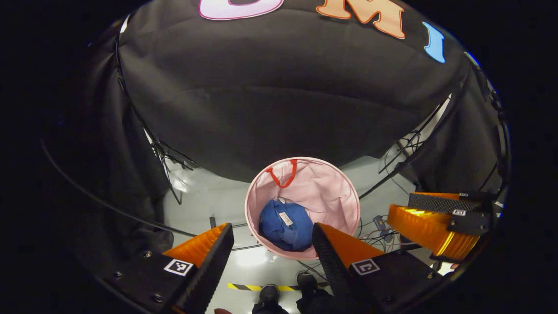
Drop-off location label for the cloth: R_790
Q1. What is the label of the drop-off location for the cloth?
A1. R_790

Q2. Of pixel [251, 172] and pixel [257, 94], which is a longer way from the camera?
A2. Pixel [251, 172]

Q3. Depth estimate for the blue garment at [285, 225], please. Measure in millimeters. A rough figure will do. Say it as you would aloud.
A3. Six hundred eleven millimetres

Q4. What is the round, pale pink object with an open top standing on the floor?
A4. It is a pink fabric basket or hamper.

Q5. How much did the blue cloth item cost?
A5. Can't tell from the photo.

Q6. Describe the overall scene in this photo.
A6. A wide-angle view looks down past dark gripper parts with orange fingers at a pink basket holding a bundle of blue cloth. Black fabric hangs behind it, with large colourful letters at the top. The floor is pale, and a pair of dark shoes is visible near a yellow and black striped strip at the bottom.

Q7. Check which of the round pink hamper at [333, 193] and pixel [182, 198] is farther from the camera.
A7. Pixel [182, 198]

